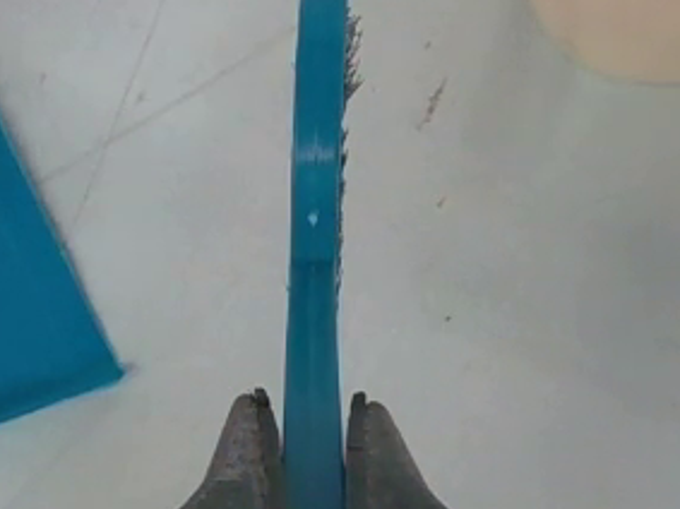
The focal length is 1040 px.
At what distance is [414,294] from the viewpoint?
1.226 ft

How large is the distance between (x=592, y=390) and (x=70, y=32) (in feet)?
0.782

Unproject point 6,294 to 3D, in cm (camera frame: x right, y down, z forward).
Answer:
(-12.0, 1.4, 37.0)

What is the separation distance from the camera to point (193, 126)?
1.290 feet

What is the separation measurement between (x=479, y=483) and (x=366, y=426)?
0.237 metres

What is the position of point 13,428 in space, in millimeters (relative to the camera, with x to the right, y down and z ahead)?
(-114, 61, 357)

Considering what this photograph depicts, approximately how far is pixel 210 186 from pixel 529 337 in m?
0.129

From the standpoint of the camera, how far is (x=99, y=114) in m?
0.394

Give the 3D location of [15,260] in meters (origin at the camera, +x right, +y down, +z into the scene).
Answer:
(-0.117, 0.002, 0.374)

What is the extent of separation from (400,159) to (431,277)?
0.047 meters

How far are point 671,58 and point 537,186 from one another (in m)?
0.067

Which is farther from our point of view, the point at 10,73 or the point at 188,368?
the point at 10,73

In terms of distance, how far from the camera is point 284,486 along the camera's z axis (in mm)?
104

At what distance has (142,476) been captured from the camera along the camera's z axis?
0.352 meters

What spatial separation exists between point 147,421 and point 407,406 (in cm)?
9.1

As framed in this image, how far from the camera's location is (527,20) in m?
0.409

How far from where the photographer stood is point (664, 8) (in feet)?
1.134

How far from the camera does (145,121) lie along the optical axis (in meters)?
0.393

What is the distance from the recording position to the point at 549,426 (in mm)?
360
